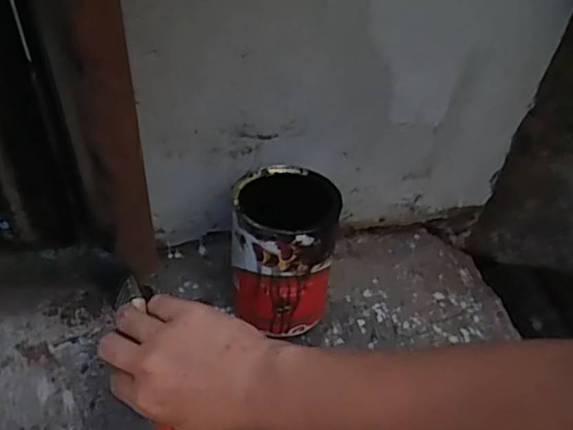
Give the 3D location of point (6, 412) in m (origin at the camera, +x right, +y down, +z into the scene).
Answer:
(-0.244, 0.172, 0.464)

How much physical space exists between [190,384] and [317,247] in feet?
0.636

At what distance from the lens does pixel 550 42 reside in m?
0.518

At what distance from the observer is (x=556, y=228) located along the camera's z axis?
75.6 centimetres

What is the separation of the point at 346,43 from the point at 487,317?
13.63 inches

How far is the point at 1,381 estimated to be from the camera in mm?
471

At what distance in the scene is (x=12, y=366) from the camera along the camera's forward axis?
476mm

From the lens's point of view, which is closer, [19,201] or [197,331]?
[197,331]

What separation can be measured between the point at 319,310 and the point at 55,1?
1.208 ft

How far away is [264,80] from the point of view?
47.5cm

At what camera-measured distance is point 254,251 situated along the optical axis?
483 millimetres

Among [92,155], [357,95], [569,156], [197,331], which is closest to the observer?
[197,331]

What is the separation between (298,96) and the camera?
19.67 inches

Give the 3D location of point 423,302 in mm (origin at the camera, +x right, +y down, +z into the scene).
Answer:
(150, 95, 612)

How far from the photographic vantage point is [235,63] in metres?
0.456

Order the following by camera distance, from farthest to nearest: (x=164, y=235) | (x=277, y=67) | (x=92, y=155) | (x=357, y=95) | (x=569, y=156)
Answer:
(x=569, y=156)
(x=164, y=235)
(x=357, y=95)
(x=277, y=67)
(x=92, y=155)

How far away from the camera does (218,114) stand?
491 mm

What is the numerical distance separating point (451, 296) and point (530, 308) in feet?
1.519

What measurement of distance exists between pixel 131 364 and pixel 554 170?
581 mm

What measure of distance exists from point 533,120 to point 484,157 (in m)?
0.103

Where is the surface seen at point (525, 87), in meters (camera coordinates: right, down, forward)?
(0.234, -0.125, 0.554)

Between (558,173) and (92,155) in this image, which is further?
(558,173)

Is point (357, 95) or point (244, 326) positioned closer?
point (244, 326)
